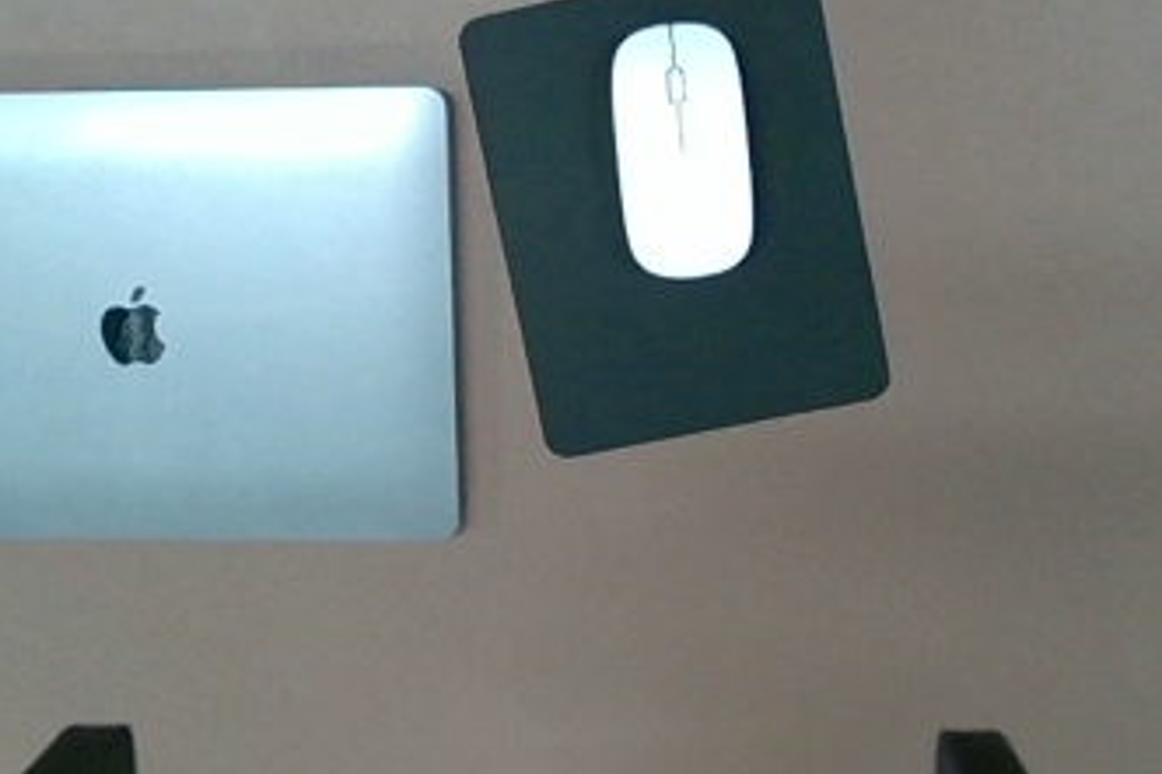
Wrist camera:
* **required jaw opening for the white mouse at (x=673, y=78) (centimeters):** 5.7
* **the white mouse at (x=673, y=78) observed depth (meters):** 0.597
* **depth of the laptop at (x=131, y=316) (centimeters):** 63.2
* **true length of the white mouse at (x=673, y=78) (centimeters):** 11.2
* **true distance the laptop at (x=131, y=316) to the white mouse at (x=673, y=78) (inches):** 10.8
